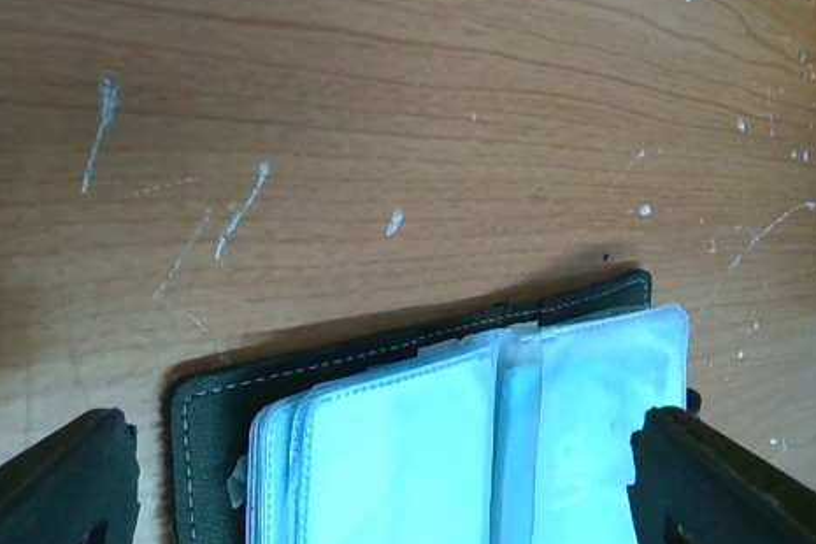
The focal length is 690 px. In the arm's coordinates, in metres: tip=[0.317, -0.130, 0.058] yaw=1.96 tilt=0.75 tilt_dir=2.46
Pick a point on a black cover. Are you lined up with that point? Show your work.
Black cover: at (214, 404)
Where the gripper would land if it went straight down: (232, 367)
Gap right in the image ~ -0.005 m
Gap up in the image ~ -0.006 m
Image right, in the arm's axes = (cos(yaw), sin(yaw)) = (cos(1.96), sin(1.96)) = (-0.379, 0.925)
Image up, in the arm's axes = (-sin(yaw), cos(yaw)) = (-0.925, -0.379)
Move = gap right * image right + gap up * image up = -0.005 * (-0.379, 0.925) + (-0.006) * (-0.925, -0.379) = (0.007, -0.002) m
Goal = tip + move = (0.317, -0.130) + (0.007, -0.002) = (0.324, -0.132) m
Length of the move = sqrt(0.007**2 + (-0.002)**2) = 0.007 m
Lined up (within 0.02 m)? 0.007 < 0.02, so yes
